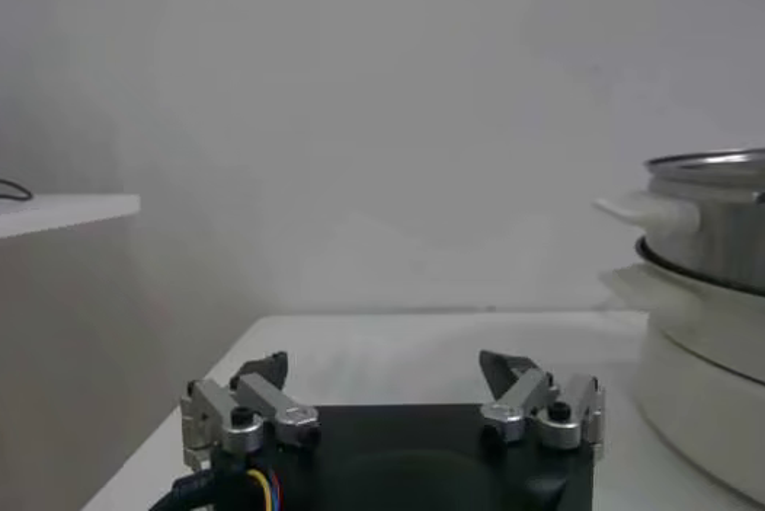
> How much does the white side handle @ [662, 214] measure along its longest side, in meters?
I make the white side handle @ [662, 214] about 0.073 m.
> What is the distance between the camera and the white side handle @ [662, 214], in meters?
The depth is 0.322 m.
